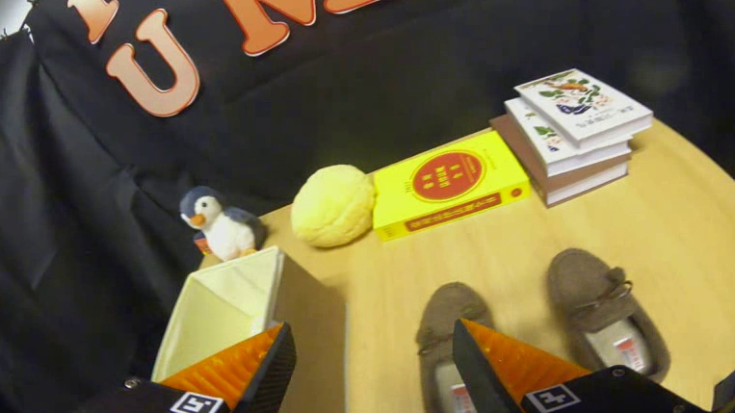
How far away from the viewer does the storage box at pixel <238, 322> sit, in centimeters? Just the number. 45.8
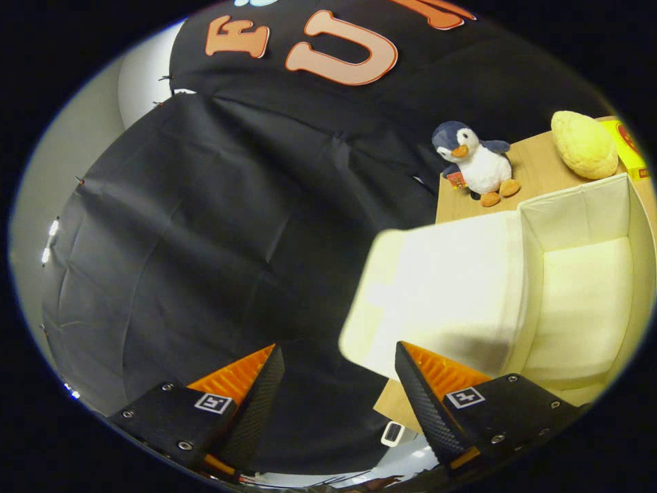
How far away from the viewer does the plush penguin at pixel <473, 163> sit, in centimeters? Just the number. 36.6
